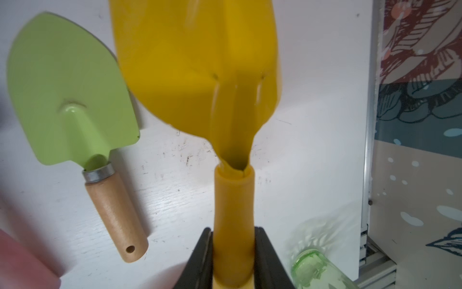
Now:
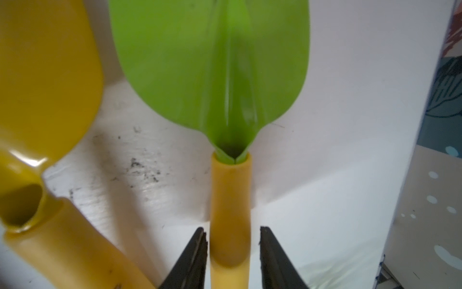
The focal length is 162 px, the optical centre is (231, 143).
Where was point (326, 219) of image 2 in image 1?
[318, 184]
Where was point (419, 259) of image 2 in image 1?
[393, 227]
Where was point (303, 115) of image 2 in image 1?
[299, 118]
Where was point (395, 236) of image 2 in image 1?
[375, 213]
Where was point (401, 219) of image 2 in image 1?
[377, 197]
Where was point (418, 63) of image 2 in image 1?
[356, 89]
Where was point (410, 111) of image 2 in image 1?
[358, 115]
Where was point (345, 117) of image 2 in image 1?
[321, 119]
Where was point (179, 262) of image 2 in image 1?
on the gripper
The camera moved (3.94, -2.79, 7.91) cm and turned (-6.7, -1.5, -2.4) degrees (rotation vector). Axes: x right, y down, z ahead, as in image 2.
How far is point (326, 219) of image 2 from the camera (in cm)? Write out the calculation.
Match in image 1: (318, 184)
Lens distortion: small, but non-square pixels can throw off triangulation
Estimated depth ≈ 13.0 cm
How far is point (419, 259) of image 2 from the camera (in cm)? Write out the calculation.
Match in image 1: (393, 227)
Lens distortion: small, but non-square pixels can throw off triangulation
Estimated depth ≈ 21.9 cm
